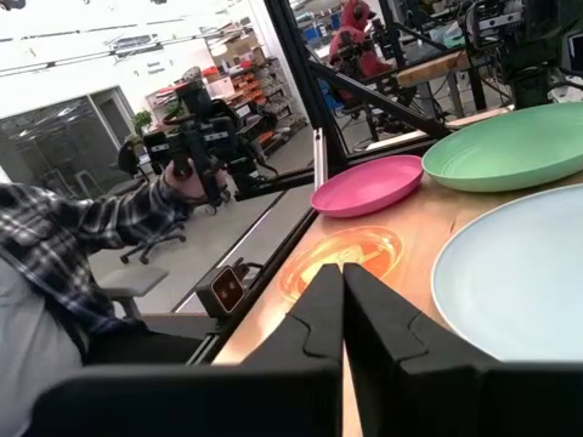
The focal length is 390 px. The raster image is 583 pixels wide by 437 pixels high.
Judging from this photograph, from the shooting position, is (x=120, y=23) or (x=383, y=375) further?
(x=120, y=23)

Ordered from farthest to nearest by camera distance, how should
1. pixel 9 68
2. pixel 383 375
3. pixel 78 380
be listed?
pixel 9 68 > pixel 383 375 > pixel 78 380

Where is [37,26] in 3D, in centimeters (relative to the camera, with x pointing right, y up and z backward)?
(-292.6, 221.7, -456.9)

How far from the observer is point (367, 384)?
0.251 feet

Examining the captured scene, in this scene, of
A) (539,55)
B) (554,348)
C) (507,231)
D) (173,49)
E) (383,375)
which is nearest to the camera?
(383,375)

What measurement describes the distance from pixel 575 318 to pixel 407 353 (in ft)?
0.936

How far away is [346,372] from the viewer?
317 mm

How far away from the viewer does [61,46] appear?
4691 millimetres

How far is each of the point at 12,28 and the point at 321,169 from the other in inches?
207.34

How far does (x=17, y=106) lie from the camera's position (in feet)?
14.588

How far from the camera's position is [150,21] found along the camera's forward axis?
5236mm

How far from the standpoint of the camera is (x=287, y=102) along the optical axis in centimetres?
530.6

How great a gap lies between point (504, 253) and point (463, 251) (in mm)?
37

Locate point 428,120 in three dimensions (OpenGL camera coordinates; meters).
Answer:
(0.260, 0.186, -0.736)

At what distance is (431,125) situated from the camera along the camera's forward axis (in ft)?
2.416

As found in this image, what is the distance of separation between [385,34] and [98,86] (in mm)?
3756

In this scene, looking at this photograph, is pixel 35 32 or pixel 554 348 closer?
pixel 554 348

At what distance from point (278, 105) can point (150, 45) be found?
187.5 centimetres

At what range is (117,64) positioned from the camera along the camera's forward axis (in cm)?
502.5

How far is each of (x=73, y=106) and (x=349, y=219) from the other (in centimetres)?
513.5

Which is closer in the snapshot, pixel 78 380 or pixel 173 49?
pixel 78 380

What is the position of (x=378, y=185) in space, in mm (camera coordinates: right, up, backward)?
(149, 57, -666)

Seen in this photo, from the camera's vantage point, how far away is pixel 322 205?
2.154 ft
